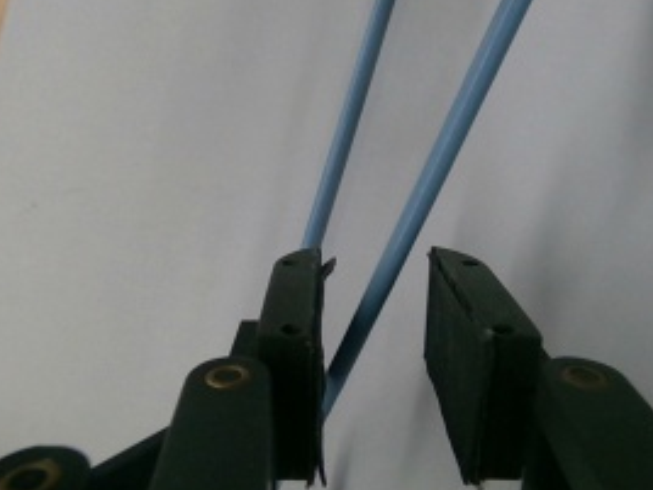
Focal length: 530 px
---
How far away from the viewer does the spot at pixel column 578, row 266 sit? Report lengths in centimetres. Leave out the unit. 11.4
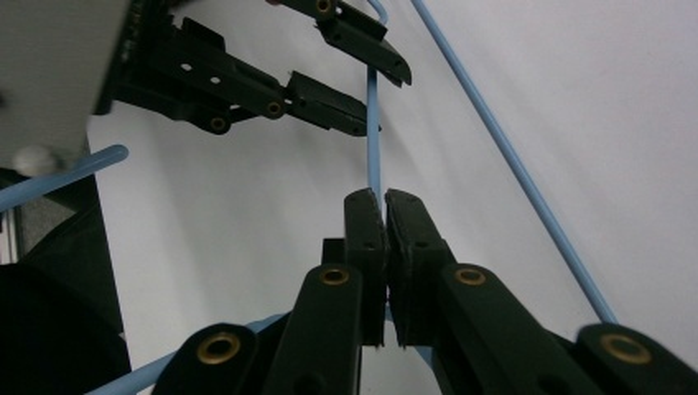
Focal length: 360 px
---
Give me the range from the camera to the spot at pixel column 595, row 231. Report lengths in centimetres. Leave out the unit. 15.0
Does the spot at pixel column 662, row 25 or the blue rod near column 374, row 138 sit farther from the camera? spot at pixel column 662, row 25
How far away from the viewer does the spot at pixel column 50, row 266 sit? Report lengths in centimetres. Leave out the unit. 34.2
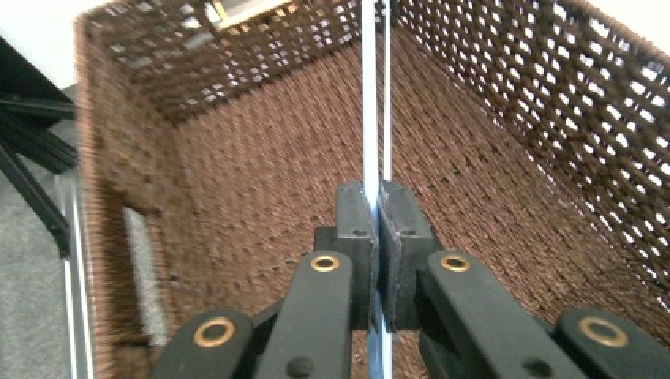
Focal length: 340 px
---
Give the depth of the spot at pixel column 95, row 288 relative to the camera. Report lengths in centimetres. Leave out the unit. 14.3
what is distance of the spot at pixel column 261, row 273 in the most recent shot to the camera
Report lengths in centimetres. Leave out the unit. 25.0
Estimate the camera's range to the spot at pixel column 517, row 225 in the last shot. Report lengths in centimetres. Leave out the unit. 23.7
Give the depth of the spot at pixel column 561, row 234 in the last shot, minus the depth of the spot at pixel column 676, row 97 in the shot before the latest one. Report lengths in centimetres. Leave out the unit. 7.0
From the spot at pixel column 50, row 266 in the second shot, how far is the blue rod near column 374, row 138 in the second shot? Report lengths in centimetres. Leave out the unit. 37.4
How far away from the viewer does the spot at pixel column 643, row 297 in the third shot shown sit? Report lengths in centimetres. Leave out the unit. 20.5
